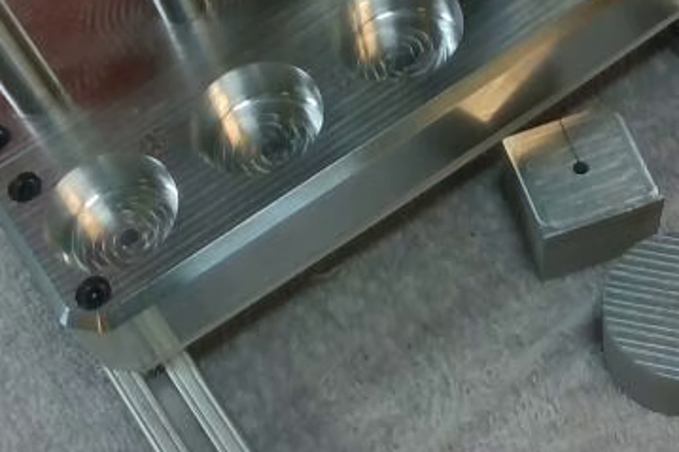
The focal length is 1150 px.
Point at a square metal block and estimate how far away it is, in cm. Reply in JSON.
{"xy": [583, 191], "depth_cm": 35.5}
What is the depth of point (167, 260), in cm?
33.3
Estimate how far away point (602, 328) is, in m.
0.365
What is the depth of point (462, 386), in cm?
36.4
